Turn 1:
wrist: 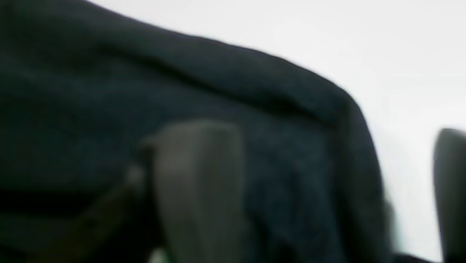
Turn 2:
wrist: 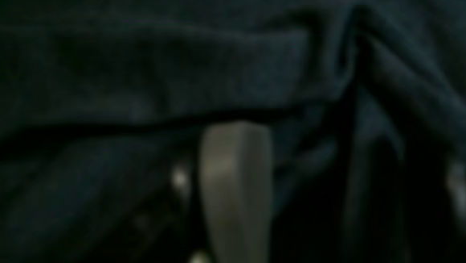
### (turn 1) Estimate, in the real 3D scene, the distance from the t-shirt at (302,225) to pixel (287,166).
0.021 m

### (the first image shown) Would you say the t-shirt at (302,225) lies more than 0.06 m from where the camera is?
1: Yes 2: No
1

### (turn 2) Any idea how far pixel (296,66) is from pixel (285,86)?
0.007 m

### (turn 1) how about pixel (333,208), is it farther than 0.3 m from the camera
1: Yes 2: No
2

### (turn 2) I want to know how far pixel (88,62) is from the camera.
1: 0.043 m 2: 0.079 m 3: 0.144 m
3

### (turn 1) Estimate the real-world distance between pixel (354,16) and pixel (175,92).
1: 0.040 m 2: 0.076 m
2

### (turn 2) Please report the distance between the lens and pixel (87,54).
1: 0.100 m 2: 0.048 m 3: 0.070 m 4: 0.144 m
4

